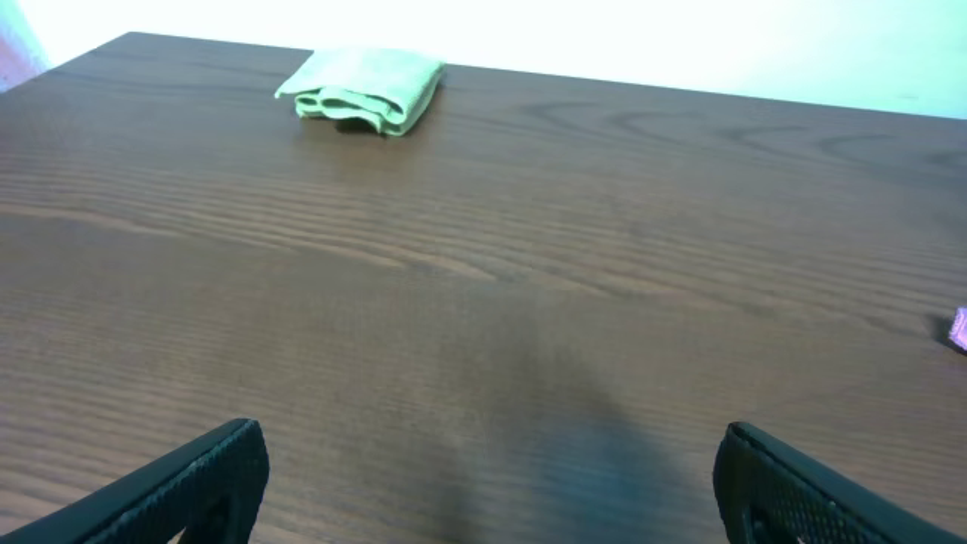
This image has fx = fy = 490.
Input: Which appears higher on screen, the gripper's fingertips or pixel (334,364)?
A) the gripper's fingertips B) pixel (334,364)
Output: B
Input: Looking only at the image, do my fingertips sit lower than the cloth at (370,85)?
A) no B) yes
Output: B
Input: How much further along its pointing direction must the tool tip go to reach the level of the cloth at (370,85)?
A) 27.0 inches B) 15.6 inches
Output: B
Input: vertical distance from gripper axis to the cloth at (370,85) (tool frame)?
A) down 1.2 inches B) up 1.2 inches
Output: B
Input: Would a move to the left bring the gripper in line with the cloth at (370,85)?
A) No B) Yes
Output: B
